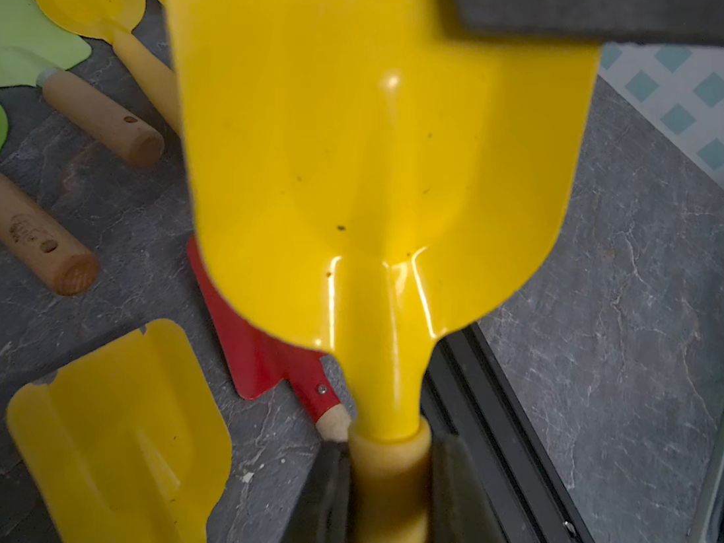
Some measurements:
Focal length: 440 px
Operator: which way should the gripper go, right or left, to give the handle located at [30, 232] more room?
Robot: right
Operator: Starting from the shovel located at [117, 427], which way in the image do you go to reach the handle: up or down?
Robot: up
Operator: Answer left or right: which side of the hand is the shovel on in the photo?
Robot: left
Operator: Would the fingertips undershoot the level of the shovel were the gripper moved 40 mm forward along its axis? (Y/N)
Robot: Y
Operator: Would the fingertips undershoot the handle if the gripper advanced 80 mm? (Y/N)
Robot: Y
